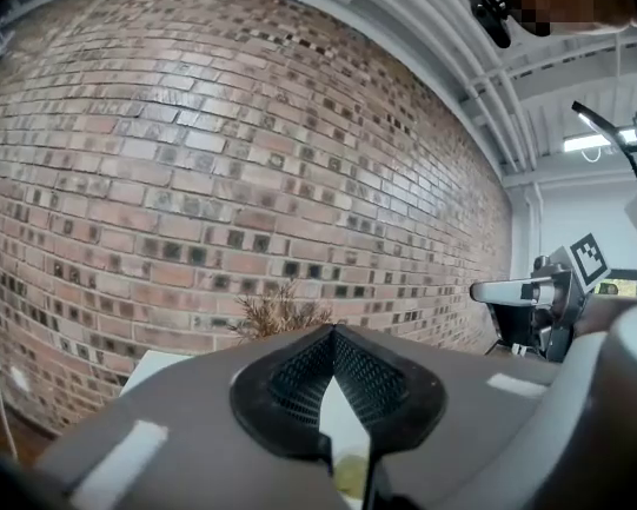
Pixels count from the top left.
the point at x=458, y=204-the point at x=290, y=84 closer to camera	The point at x=290, y=84.
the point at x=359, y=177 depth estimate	60 centimetres.
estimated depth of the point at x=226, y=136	41 centimetres.
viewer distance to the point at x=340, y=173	57 centimetres.
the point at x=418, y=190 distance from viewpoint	74 centimetres.
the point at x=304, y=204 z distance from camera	52 centimetres.
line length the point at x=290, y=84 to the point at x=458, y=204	116 centimetres.
